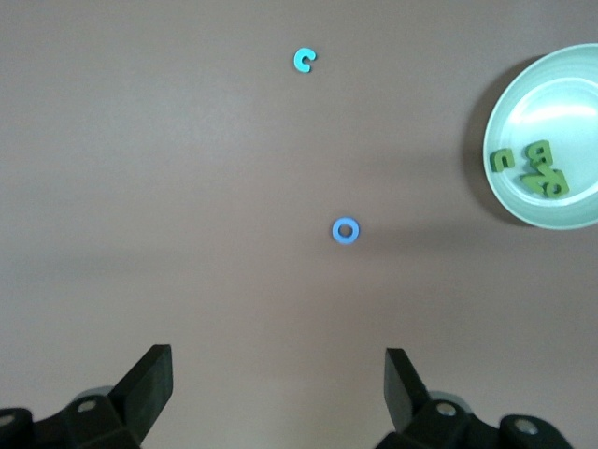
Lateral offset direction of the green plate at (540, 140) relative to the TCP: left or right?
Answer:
Right.
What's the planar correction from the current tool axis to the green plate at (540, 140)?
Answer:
Right by 28.7 centimeters; up by 14.1 centimeters.
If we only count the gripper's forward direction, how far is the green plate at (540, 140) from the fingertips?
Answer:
About 26.6 centimeters.
